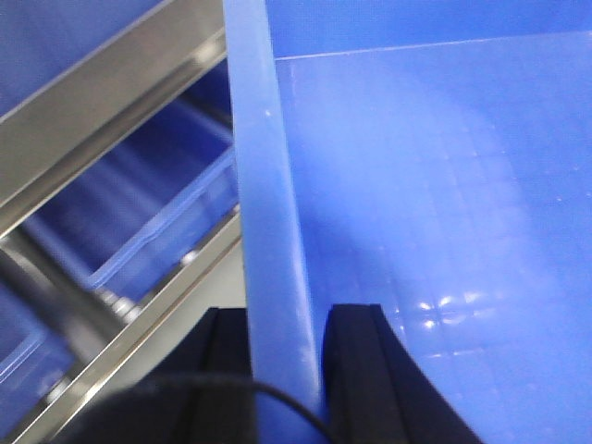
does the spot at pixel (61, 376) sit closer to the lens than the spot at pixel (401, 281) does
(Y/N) N
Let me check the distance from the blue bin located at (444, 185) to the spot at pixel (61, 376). 29.3 in
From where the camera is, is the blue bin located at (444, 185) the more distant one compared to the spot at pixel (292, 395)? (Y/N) Y
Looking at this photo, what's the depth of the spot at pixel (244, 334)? 3.9 in
